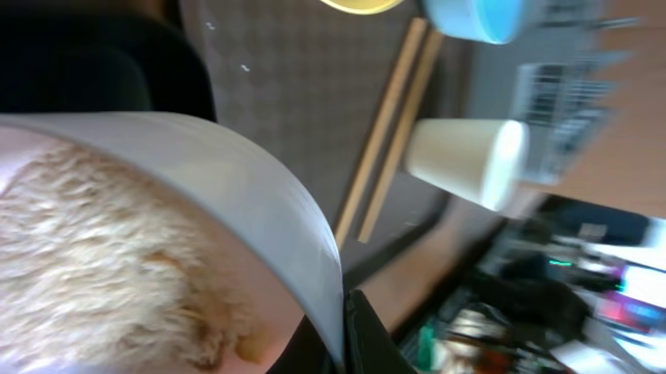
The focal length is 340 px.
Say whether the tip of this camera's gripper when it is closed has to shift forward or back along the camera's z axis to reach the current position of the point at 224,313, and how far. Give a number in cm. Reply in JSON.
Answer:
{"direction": "forward", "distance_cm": 3.5}

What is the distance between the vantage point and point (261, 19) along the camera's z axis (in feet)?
0.600

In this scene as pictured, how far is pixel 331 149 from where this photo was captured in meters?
0.249

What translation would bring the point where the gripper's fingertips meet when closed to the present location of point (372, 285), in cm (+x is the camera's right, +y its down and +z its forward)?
(3.8, 6.6, 24.9)

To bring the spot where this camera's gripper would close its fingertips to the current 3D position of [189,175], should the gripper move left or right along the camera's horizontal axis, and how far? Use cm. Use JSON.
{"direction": "left", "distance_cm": 2.8}

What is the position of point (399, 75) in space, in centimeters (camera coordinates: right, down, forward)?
(5.3, -9.4, 28.2)

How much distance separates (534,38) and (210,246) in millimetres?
363

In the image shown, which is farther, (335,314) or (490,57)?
(490,57)

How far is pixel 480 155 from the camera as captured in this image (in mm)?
262

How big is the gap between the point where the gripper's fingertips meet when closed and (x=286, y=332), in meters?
0.040

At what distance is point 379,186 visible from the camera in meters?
0.307

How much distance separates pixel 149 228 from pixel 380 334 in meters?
0.092

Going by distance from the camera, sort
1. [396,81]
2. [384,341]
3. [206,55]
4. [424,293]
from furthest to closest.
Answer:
[424,293]
[396,81]
[206,55]
[384,341]

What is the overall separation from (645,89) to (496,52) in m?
0.575

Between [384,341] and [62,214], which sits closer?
[384,341]

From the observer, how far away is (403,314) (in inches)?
16.42

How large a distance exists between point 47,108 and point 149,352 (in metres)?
0.101

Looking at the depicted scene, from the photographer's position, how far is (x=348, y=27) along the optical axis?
23.0 cm

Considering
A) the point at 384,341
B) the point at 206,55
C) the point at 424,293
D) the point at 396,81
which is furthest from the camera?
the point at 424,293

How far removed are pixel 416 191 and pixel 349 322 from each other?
302 millimetres

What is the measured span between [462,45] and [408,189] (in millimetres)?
159

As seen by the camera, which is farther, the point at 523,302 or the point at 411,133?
the point at 523,302

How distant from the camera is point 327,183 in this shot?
256 mm

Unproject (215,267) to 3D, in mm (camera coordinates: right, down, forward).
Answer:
(-45, 30, 127)

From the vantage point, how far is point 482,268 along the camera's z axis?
1.759 ft

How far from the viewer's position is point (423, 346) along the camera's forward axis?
47.2 centimetres

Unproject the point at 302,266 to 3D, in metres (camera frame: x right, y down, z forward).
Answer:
(-0.008, 0.018, 0.078)
